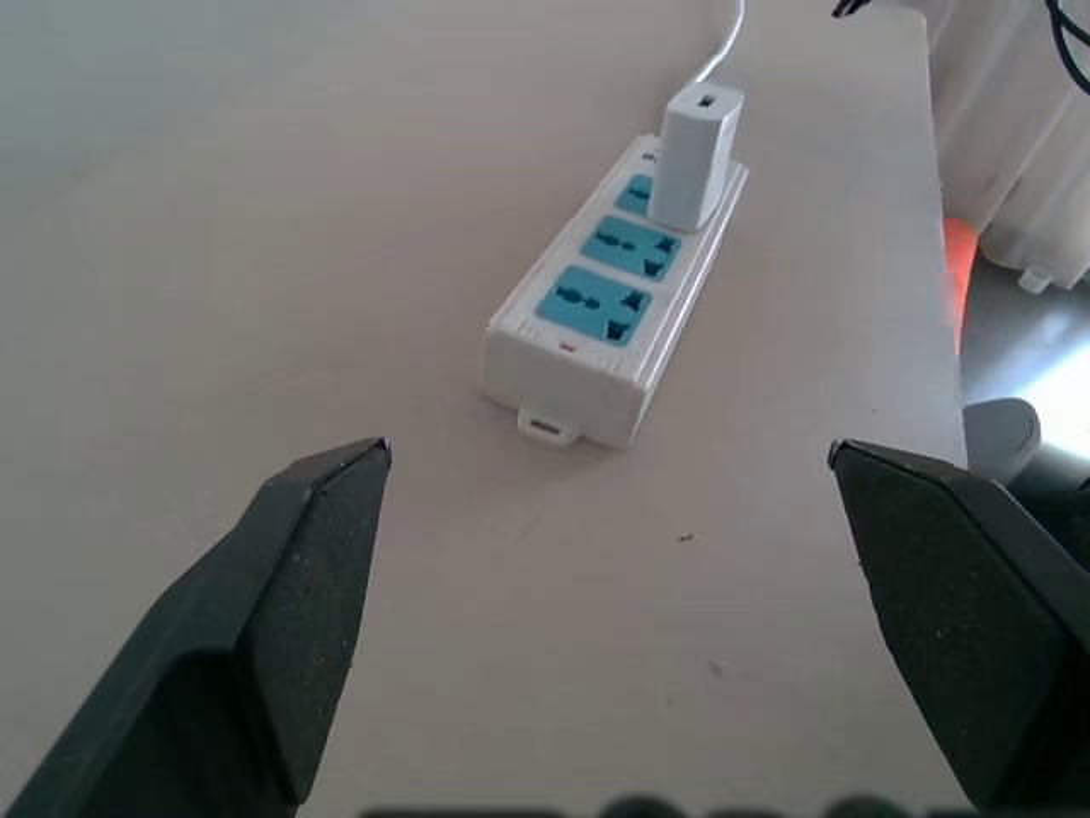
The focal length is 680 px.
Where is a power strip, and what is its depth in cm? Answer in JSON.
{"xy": [581, 341], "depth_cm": 22.6}
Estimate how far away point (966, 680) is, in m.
0.073
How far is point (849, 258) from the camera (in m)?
0.351
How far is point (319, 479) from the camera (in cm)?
8.0
